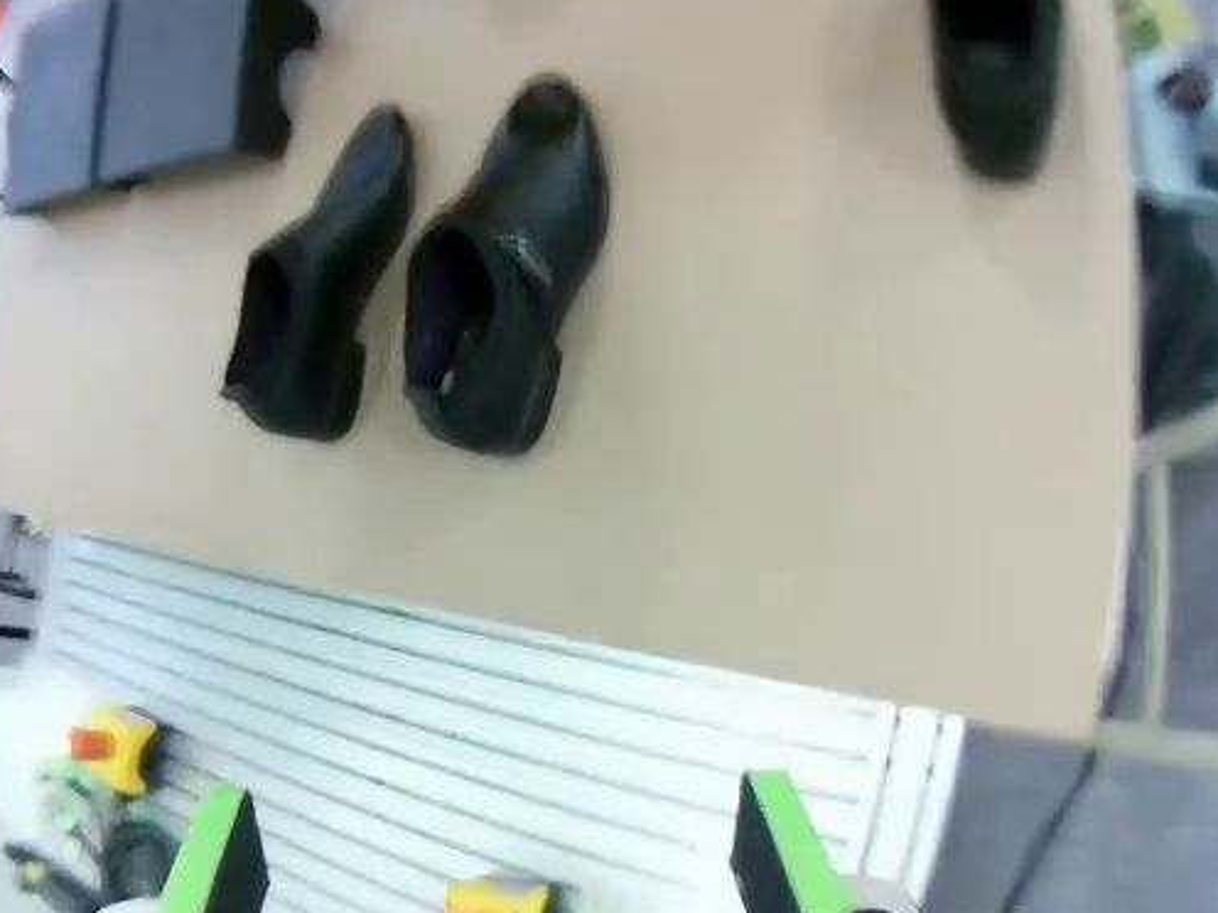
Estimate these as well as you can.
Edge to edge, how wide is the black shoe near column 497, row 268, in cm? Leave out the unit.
10.0
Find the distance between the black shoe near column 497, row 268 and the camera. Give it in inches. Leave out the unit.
19.5
